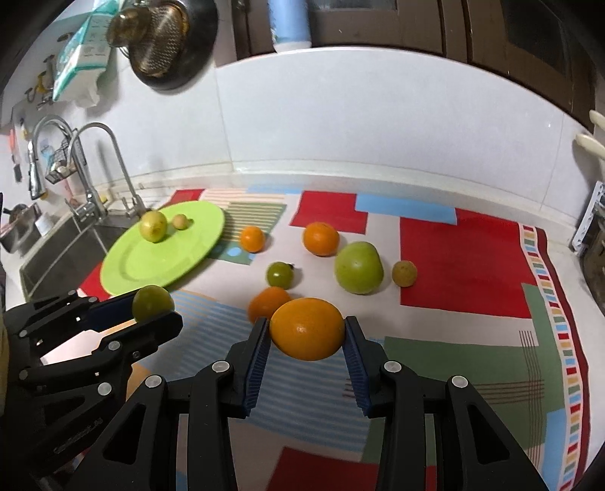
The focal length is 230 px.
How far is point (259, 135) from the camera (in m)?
0.347
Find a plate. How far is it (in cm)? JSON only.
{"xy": [135, 263], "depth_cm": 28.6}
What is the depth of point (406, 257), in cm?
25.9
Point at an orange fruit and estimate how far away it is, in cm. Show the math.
Location: (305, 328)
Edge pixels: (269, 329), (344, 329)
Size in the image = 344 - 269 = 75 px
True size: about 3.6 cm
Depth = focal length * true size / size in the image = 230 * 3.6 / 75 = 11.0 cm
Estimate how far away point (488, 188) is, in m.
0.280
